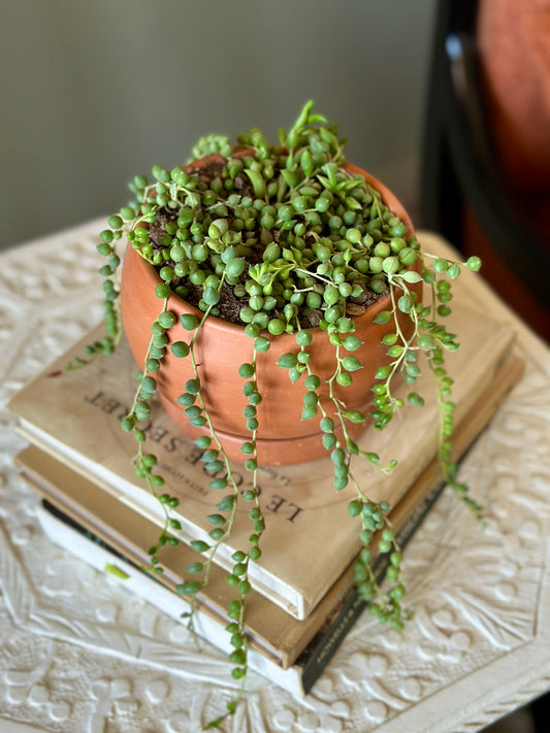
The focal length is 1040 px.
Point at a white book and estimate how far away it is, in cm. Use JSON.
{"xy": [285, 491], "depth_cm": 54.1}
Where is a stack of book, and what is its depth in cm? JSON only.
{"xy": [289, 497], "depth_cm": 53.8}
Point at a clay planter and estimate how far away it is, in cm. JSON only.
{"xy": [269, 376], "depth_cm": 47.2}
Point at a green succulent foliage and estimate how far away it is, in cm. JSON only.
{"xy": [284, 288], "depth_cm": 47.5}
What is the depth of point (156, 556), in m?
0.536
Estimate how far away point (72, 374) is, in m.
0.593
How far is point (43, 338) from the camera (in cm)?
70.0
